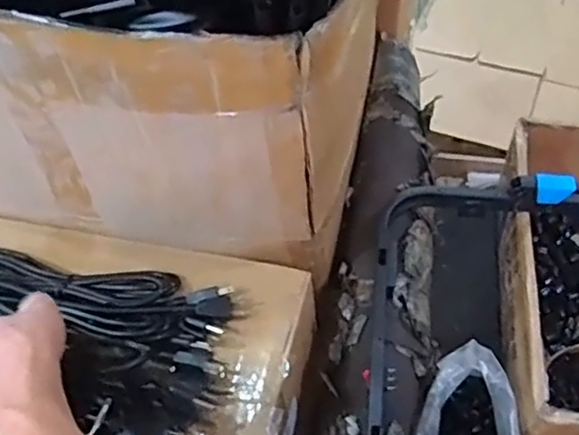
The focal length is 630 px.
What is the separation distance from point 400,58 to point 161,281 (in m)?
0.578

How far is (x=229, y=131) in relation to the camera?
2.097ft

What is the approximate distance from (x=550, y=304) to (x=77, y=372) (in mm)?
688

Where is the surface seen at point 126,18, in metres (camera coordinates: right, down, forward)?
(-0.139, -0.174, 0.603)

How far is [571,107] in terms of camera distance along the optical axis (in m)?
2.047

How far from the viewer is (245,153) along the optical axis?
0.660m

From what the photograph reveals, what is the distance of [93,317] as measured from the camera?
70.5cm

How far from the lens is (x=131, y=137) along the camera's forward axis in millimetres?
656

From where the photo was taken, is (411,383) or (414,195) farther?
(414,195)

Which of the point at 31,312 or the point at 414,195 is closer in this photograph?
the point at 31,312

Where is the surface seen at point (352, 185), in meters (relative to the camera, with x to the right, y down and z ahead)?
(0.096, -0.047, 0.933)

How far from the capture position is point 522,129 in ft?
3.179

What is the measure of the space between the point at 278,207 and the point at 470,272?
45.4 cm

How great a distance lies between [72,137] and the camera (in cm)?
68.9

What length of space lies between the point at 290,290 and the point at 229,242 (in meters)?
0.092

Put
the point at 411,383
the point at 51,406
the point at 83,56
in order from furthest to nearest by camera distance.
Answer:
the point at 411,383
the point at 83,56
the point at 51,406

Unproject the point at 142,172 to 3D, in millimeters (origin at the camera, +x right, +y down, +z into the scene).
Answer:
(-147, -45, 692)

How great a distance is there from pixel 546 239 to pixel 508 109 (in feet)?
3.966

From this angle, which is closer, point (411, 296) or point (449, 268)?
point (411, 296)

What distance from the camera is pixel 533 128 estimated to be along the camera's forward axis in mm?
1000

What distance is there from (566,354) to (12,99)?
73.0cm

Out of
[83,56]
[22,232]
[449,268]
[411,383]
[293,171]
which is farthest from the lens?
[449,268]

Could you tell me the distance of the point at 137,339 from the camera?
2.218 ft
